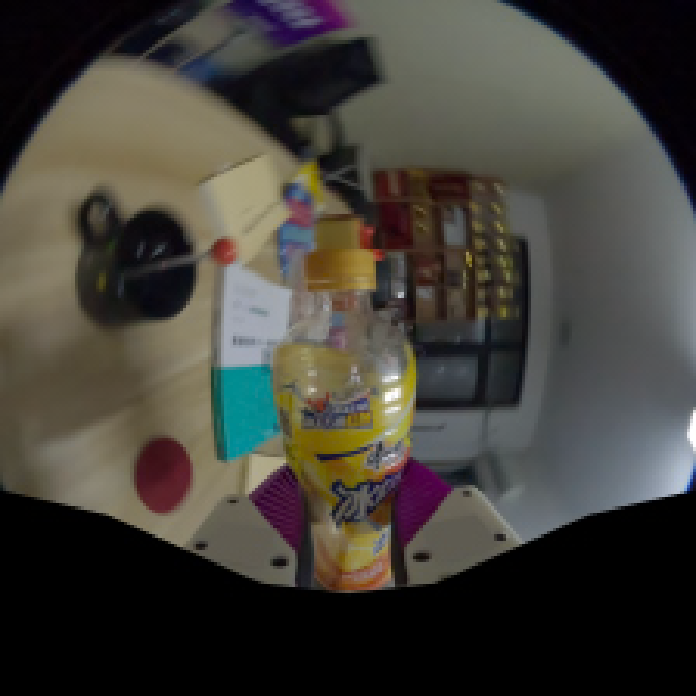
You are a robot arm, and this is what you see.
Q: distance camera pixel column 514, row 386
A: 3.31 metres
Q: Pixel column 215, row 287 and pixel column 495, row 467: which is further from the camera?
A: pixel column 495, row 467
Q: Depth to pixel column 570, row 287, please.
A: 2.38 metres
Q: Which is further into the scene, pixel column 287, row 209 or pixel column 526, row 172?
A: pixel column 526, row 172
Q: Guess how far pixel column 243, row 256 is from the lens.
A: 0.35 metres
